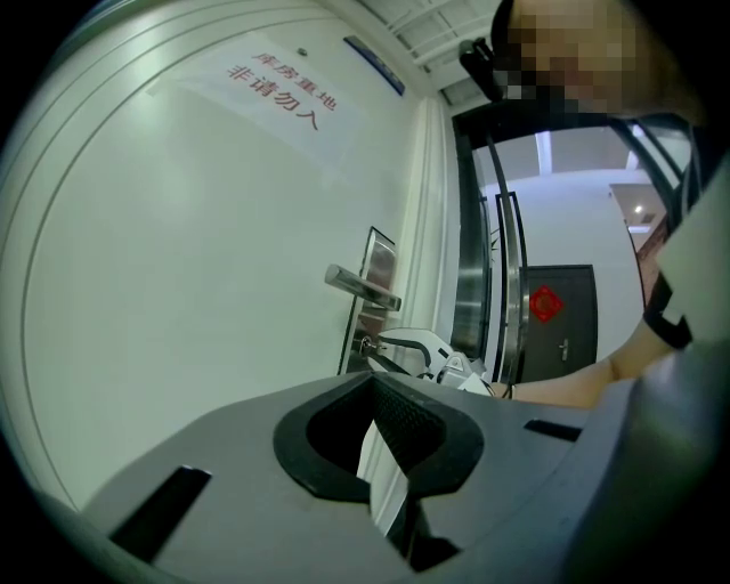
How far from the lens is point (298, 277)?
20.8 cm

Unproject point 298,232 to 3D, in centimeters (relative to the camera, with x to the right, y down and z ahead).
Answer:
(-8.9, -7.6, 20.6)

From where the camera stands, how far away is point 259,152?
0.529ft

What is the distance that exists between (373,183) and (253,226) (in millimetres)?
237

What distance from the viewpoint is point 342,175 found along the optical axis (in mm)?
251

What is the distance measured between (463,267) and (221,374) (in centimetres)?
68.6

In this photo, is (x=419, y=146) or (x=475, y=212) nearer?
(x=419, y=146)

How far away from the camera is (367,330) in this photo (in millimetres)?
277

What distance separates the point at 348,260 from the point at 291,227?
9.7 centimetres

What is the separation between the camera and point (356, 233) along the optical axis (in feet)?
0.895

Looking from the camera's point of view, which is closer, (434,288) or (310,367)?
(310,367)

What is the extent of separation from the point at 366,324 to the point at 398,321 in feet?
0.233

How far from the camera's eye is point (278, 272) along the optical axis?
191 mm

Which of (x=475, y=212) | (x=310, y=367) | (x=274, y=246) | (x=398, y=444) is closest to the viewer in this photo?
(x=398, y=444)

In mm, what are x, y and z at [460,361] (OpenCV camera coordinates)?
(104, 79, 172)

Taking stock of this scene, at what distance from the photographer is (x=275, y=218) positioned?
0.185m

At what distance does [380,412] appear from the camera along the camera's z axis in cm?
9.3

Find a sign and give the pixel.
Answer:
[281,89]
